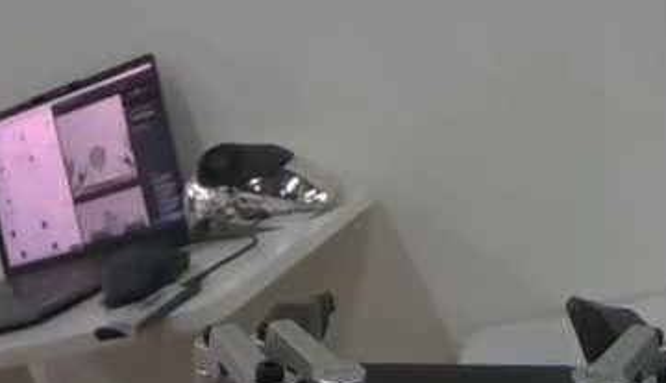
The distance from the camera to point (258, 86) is 0.826 meters.
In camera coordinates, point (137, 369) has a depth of 1.034 meters.
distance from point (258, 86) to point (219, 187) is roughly 0.146 meters
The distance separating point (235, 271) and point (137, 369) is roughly 0.546 meters.
